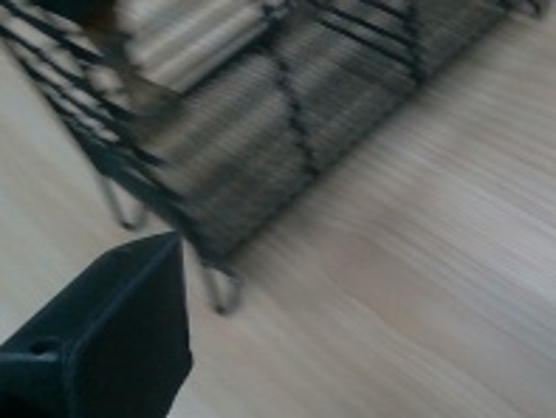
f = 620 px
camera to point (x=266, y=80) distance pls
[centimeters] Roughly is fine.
About 30 centimeters
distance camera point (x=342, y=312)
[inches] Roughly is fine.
About 8 inches
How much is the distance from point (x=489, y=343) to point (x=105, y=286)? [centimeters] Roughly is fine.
About 15 centimeters
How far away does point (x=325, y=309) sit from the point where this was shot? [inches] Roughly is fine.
About 9 inches
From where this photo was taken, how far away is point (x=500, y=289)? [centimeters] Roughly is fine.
About 20 centimeters
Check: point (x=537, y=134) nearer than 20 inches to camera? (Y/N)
Y
